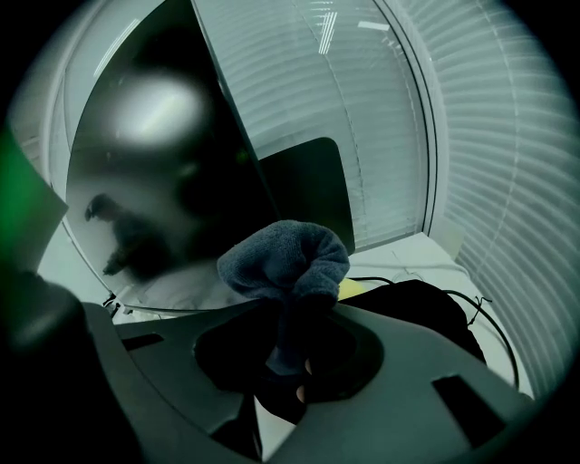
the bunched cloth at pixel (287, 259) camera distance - 0.094 meters
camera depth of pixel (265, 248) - 0.096 meters
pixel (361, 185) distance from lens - 0.259 meters
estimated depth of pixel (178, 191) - 0.090 meters
